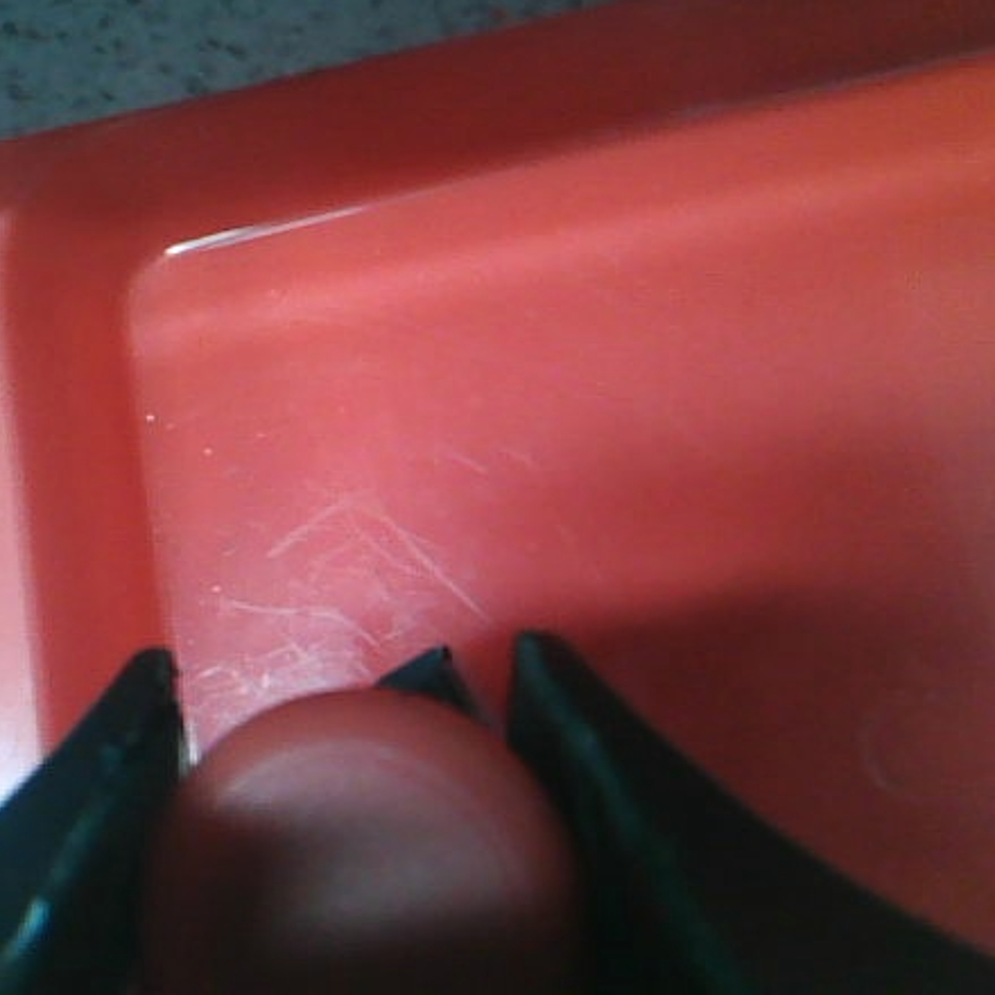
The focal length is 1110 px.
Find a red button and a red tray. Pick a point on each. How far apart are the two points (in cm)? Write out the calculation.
Red button: at (356, 837), depth: about 8.7 cm
Red tray: at (636, 362), depth: about 18.9 cm
Gap in the image plane: about 6.5 cm
Depth gap = 18.9 - 8.7 = 10.2 cm
Total distance = sqrt(gap in the image plane^2 + depth gap^2) = sqrt(6.5^2 + 10.2^2) = 12.1 cm
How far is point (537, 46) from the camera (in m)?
0.16
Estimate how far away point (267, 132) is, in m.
0.17
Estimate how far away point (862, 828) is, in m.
0.17
